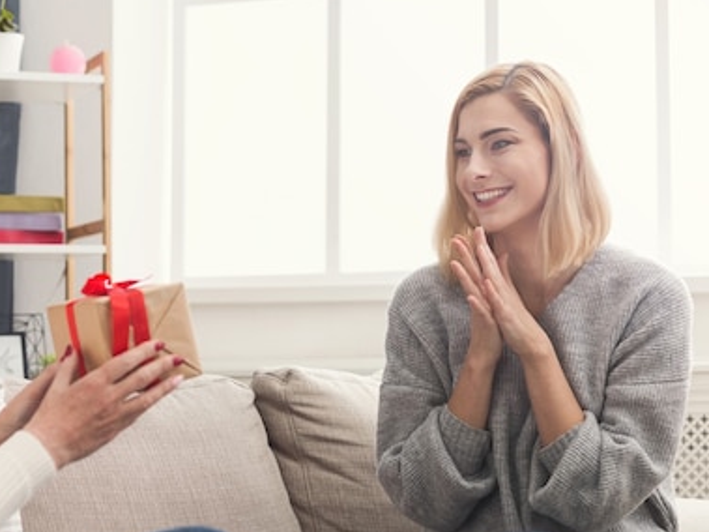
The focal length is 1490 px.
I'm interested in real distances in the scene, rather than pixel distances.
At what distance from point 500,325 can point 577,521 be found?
319mm

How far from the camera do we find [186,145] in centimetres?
443

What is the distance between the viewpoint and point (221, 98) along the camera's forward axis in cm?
442

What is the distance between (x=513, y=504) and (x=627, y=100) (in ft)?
6.59

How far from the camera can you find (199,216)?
4.42m

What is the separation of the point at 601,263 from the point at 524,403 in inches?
10.4

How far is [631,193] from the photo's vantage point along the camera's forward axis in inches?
161

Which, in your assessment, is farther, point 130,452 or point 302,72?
point 302,72

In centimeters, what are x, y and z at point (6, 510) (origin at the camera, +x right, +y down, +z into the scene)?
(-37, 26, 155)

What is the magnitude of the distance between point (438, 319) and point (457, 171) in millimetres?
259

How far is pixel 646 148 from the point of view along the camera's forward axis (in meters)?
4.08

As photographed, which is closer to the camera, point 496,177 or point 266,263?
point 496,177

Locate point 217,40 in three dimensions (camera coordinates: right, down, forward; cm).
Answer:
(-41, -67, 445)

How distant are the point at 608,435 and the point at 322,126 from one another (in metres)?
2.24

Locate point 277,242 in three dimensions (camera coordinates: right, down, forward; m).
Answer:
(-0.22, -0.07, 4.36)

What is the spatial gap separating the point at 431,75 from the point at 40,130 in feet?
3.88

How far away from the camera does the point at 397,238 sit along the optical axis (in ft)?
14.0

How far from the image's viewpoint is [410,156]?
4287 mm

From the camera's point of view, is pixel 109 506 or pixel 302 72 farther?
pixel 302 72

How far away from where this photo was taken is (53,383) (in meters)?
1.75

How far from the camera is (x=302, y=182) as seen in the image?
4.36m
